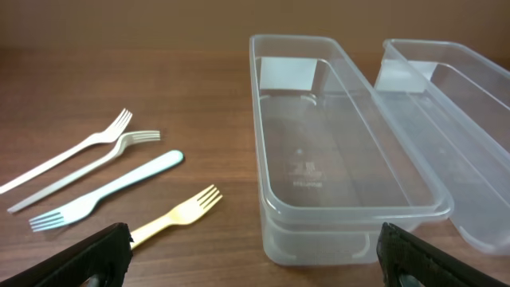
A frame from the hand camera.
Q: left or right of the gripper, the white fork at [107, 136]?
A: The white fork at [107, 136]? left.
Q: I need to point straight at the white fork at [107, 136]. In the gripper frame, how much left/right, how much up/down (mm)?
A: The gripper should go 197 mm left and 68 mm down.
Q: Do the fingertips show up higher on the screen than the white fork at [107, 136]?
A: No.
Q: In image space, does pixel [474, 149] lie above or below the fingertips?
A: Pixel [474, 149] appears above the fingertips in the image.
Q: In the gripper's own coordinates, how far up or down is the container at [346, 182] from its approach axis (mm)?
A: For the arm to point straight at the container at [346, 182], its up/down shift in the tool frame is 106 mm down.
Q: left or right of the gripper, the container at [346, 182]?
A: The container at [346, 182]? right.
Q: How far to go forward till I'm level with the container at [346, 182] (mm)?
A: Around 189 mm forward.
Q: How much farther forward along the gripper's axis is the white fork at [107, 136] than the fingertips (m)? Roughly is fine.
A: It's 0.24 m.
